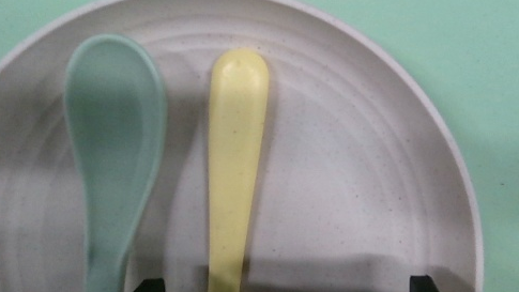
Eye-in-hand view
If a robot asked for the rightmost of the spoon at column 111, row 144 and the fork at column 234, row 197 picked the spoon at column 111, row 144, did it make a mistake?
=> Yes
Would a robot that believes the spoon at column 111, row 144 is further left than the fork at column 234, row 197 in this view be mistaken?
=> No
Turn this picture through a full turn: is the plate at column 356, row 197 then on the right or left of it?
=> Right
